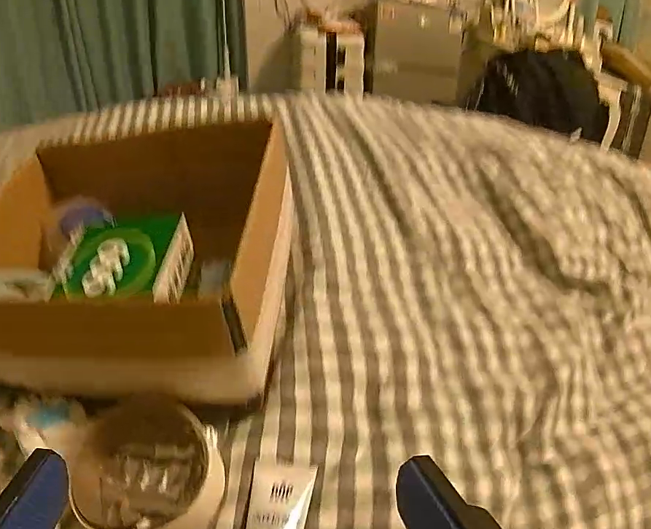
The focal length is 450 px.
Next: the spot at (490, 104) or the spot at (610, 398), which is closer to the camera? the spot at (610, 398)
Next: the bedcover at (490, 318) or the spot at (364, 412), which is closer to the camera? the spot at (364, 412)
Next: the spot at (22, 98) or the spot at (216, 331), which is closer to the camera? the spot at (216, 331)
Next: the spot at (485, 218) or the spot at (155, 455), which is closer to the camera? the spot at (155, 455)
